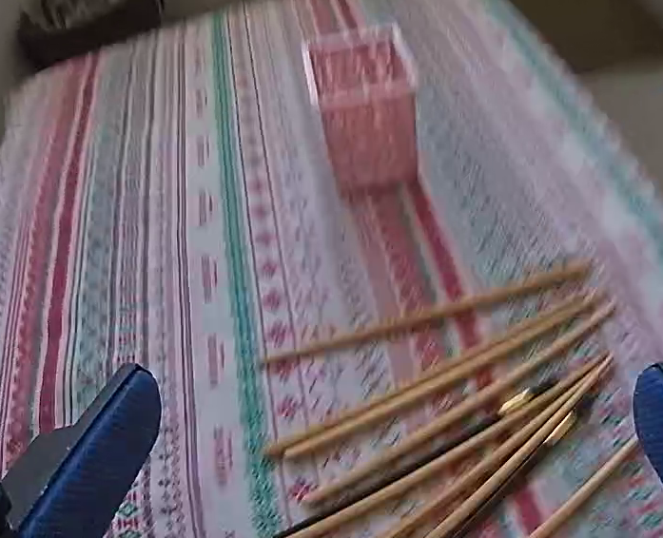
How much distance lies between the surface at (x=22, y=26) and the surface at (x=70, y=379), point to point?
A. 281.2 inches
B. 29.7 inches
C. 133.0 inches
D. 62.9 inches
B. 29.7 inches
What is the true 3D distance from the surface at (x=85, y=310) to the surface at (x=619, y=361)?
A. 6.2 inches
B. 15.7 inches
C. 3.9 inches
D. 9.8 inches
B. 15.7 inches
Is the surface at (x=22, y=26) further back in the scene than the surface at (x=85, y=310)?
A. No
B. Yes
B. Yes
Based on this photo, what's the distance between the surface at (x=428, y=182) and the surface at (x=175, y=505)?
A. 12.2 inches
B. 23.8 inches
A. 12.2 inches
Tell me which of the surface at (x=70, y=379) and the surface at (x=619, y=361) is more distant from the lens.
A. the surface at (x=70, y=379)
B. the surface at (x=619, y=361)
A. the surface at (x=70, y=379)
At what distance from the camera does the surface at (x=175, y=505) appear?
A. 9.6 inches
B. 13.6 inches
B. 13.6 inches
